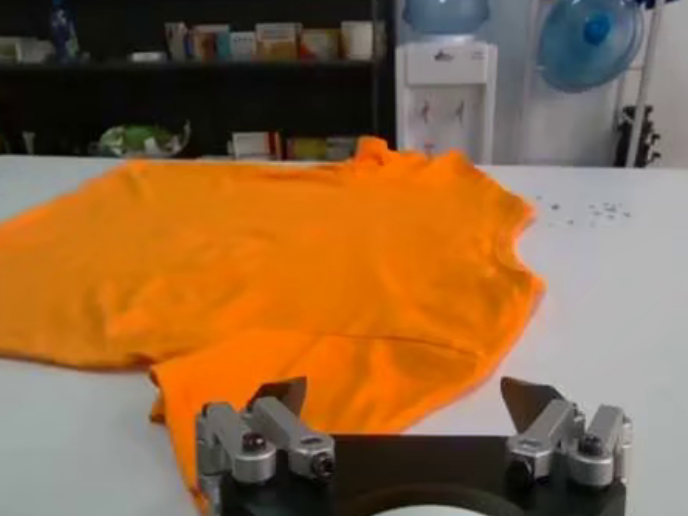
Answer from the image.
Q: For my depth test, please say which of the point at (10, 267) and the point at (395, 302) is the farther object.
A: point at (10, 267)
Q: Is the point at (175, 302) or is the point at (256, 24) the farther one from the camera?
A: point at (256, 24)
Q: At what distance from the camera does the point at (3, 460) appear in cm? Number only.
A: 25.6
Q: Estimate how far from the lens the point at (99, 275) is. Measure in cm. Number only.
A: 42.3
Q: Next, the distance between the point at (175, 302) and the point at (256, 24). Measure in cm. Number only.
A: 175.3
